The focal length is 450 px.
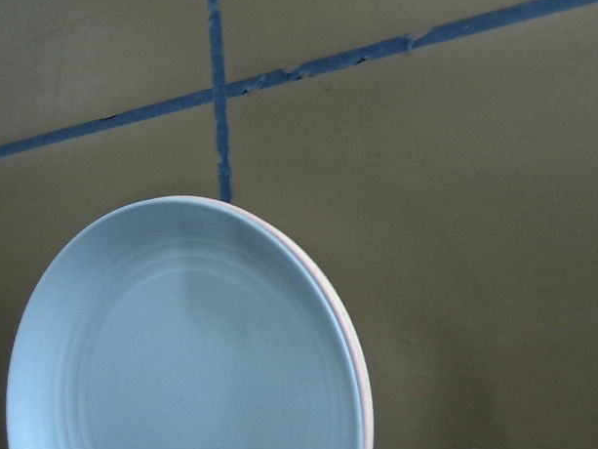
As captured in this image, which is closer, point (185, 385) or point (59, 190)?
point (185, 385)

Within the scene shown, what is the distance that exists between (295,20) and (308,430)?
9.74 inches

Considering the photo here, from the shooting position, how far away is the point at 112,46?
34.7 cm

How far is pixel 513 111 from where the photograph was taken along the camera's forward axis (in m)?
0.238

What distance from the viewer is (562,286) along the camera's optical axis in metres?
0.224

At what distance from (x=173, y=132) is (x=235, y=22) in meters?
0.087

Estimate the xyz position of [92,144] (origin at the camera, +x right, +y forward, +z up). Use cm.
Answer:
(-15.8, 34.6, 6.1)

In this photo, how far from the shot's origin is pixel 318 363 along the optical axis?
24.3 cm

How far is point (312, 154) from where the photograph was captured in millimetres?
279

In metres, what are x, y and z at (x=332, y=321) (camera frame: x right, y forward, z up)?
(0.017, 0.233, -0.050)

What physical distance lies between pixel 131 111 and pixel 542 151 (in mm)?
274

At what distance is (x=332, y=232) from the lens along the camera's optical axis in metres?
0.270

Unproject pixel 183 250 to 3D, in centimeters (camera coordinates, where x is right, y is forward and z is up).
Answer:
(-7.1, 27.9, -1.6)

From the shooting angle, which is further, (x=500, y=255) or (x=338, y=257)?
(x=338, y=257)

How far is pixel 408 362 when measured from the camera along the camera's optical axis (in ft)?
0.812

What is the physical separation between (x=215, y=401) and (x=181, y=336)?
44 mm

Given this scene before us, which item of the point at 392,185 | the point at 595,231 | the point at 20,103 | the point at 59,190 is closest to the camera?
the point at 595,231

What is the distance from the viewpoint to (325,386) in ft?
0.791

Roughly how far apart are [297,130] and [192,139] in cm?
7.8

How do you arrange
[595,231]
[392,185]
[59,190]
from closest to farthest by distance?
[595,231]
[392,185]
[59,190]

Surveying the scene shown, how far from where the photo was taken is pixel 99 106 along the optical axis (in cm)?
34.7

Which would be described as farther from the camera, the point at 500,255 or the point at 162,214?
the point at 162,214
